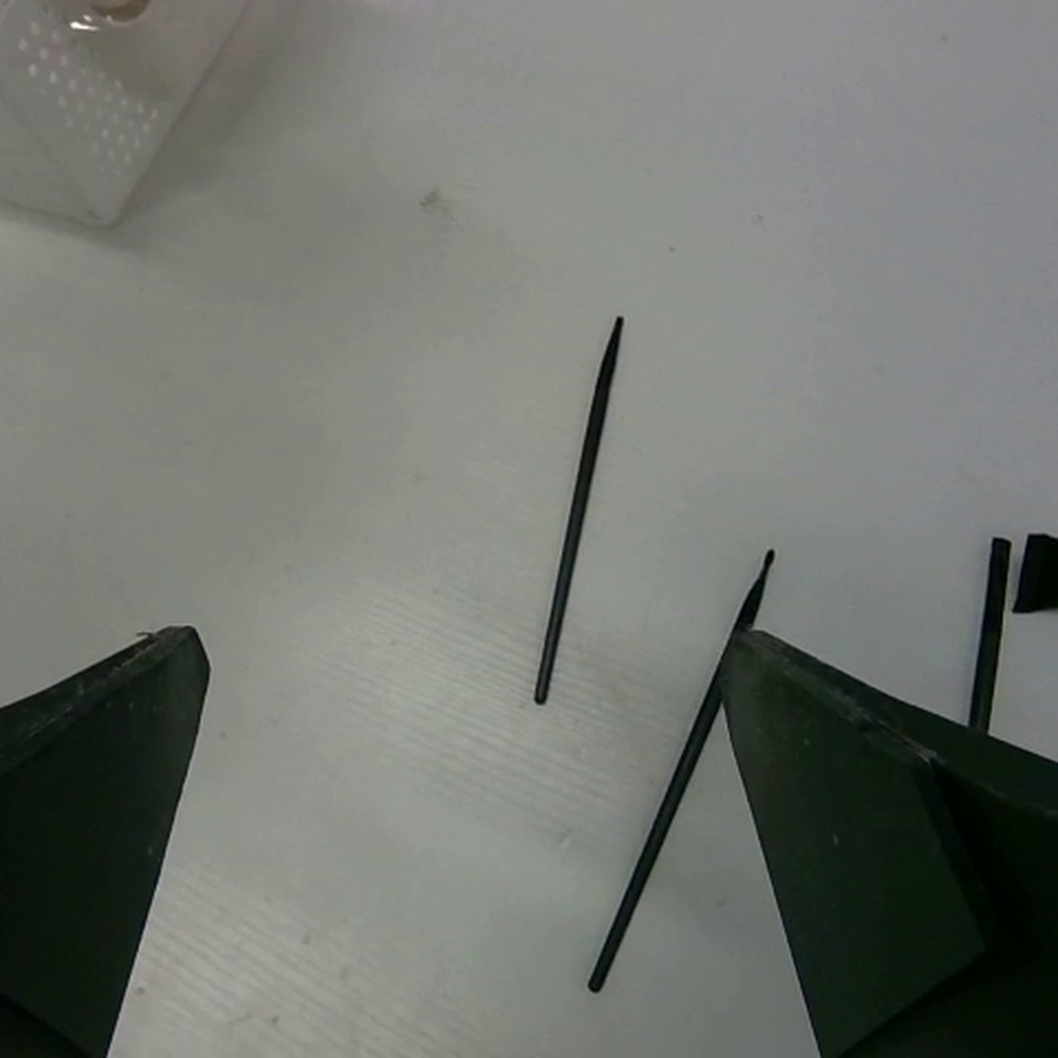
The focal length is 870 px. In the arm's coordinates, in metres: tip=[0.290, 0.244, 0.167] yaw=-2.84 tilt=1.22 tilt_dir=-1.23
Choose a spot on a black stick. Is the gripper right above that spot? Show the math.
Black stick: at (668, 810)
Going straight down, the gripper lands at: (518, 753)
Gap right in the image ≈ 0.050 m
Gap up in the image ≈ -0.020 m
Image right, in the arm's axes = (cos(yaw), sin(yaw)) = (cos(-2.84), sin(-2.84)) = (-0.955, -0.297)
Image up, in the arm's axes = (-sin(yaw), cos(yaw)) = (0.297, -0.955)
Move = gap right * image right + gap up * image up = 0.050 * (-0.955, -0.297) + (-0.020) * (0.297, -0.955) = (-0.054, 0.004) m
Target = tip + move = (0.290, 0.244) + (-0.054, 0.004) = (0.236, 0.248) m
Distance to move = sqrt((-0.054)^2 + 0.004^2) = 0.054 m
Lined up (within 0.02 m)? 0.054 >= 0.02, so no
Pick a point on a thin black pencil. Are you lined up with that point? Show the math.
Thin black pencil: at (990, 629)
Going straight down, the gripper lands at: (518, 753)
Gap right in the image ≈ 0.165 m
Gap up in the image ≈ 0.039 m
Image right, in the arm's axes = (cos(yaw), sin(yaw)) = (cos(-2.84), sin(-2.84)) = (-0.955, -0.297)
Image up, in the arm's axes = (-sin(yaw), cos(yaw)) = (0.297, -0.955)
Move = gap right * image right + gap up * image up = 0.165 * (-0.955, -0.297) + 0.039 * (0.297, -0.955) = (-0.146, -0.086) m
Target = tip + move = (0.290, 0.244) + (-0.146, -0.086) = (0.144, 0.158) m
Distance to move = sqrt((-0.146)^2 + (-0.086)^2) = 0.169 m
Lined up (within 0.02 m)? 0.169 >= 0.02, so no
